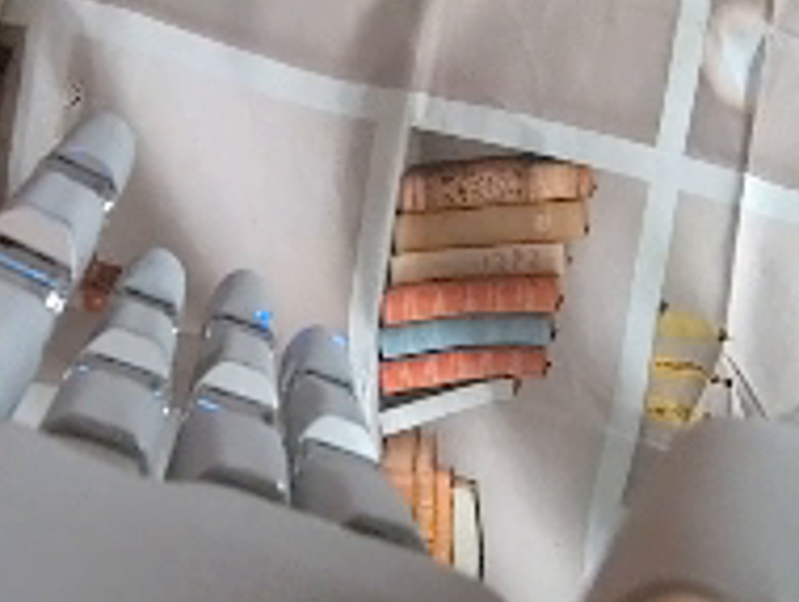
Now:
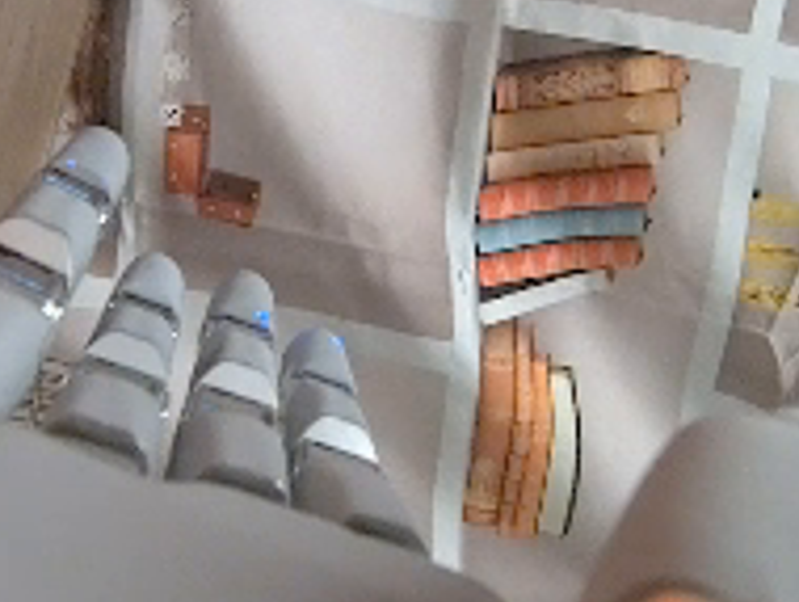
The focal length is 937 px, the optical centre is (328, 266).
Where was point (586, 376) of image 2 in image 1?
[491, 490]
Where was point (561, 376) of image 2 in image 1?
[465, 490]
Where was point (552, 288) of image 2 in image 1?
[454, 397]
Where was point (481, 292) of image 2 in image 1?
[382, 399]
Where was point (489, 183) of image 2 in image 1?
[394, 285]
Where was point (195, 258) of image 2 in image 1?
hidden
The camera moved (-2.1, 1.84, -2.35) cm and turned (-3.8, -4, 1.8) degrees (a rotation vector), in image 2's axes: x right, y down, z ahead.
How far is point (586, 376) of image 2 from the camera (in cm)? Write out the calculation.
In image 1: (491, 490)
Lens distortion: small, but non-square pixels can throw off triangulation
Depth by eye ≈ 56.4 cm
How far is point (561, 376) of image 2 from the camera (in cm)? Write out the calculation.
In image 1: (465, 490)
Lens distortion: small, but non-square pixels can throw off triangulation
Depth by eye ≈ 56.0 cm
